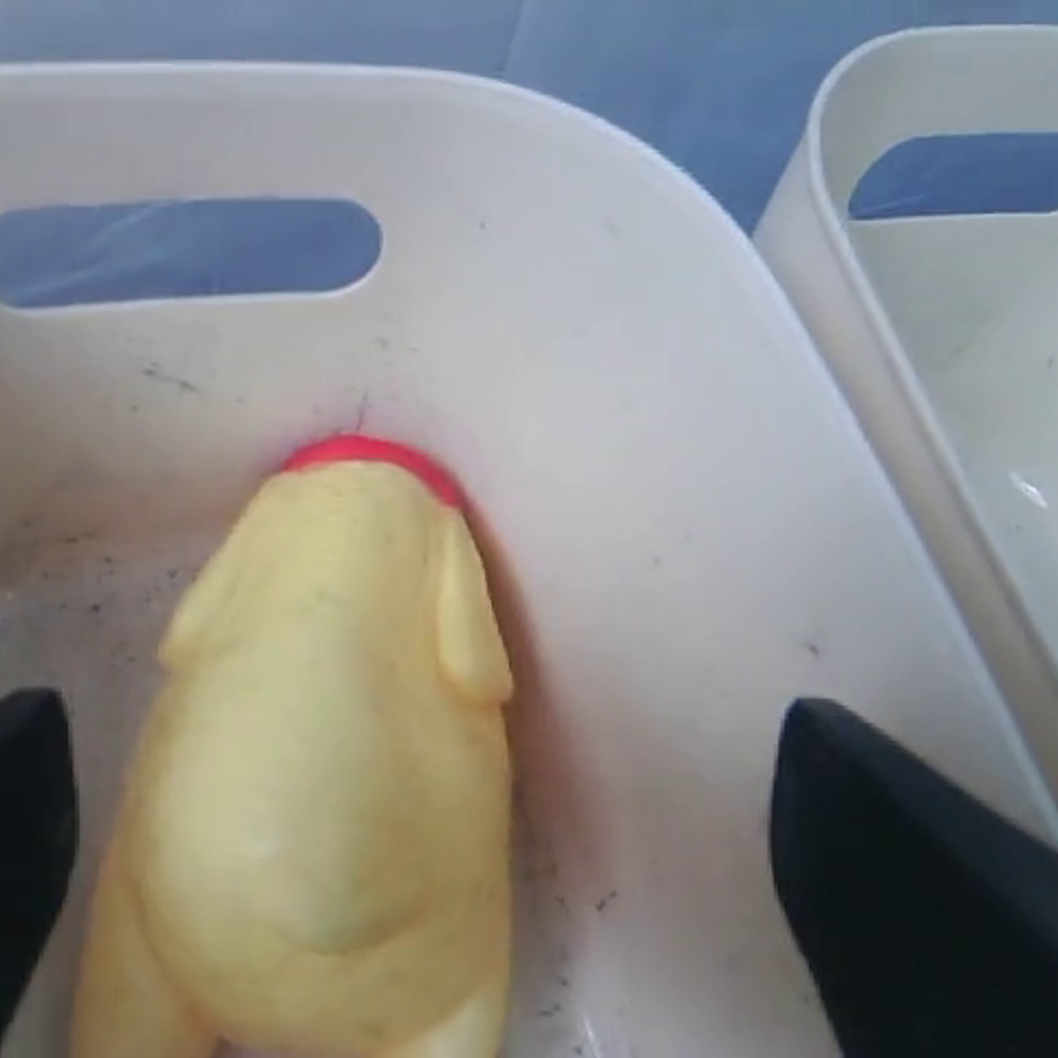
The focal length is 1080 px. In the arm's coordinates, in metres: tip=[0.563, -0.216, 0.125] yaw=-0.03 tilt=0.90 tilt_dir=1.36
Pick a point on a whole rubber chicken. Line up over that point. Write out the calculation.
Whole rubber chicken: pixel (300, 898)
Going straight down, the gripper lands at: (332, 881)
Offset right in the picture ≈ -0.005 m
Offset up in the picture ≈ -0.002 m
Picture right, in the arm's axes = (cos(yaw), sin(yaw)) = (cos(-0.03), sin(-0.03)) = (1.000, -0.030)
Picture up, in the arm's axes = (-sin(yaw), cos(yaw)) = (0.030, 1.000)
Move = offset right × picture right + offset up × picture up = -0.005 × (1.000, -0.030) + (-0.002) × (0.030, 1.000) = (-0.005, -0.002) m
New position = tip + move = (0.563, -0.216) + (-0.005, -0.002) = (0.558, -0.218) m
Length of the move = √((-0.005)² + (-0.002)²) = 0.005 m
Already lined up (within 0.02 m)? 0.005 < 0.02, so yes
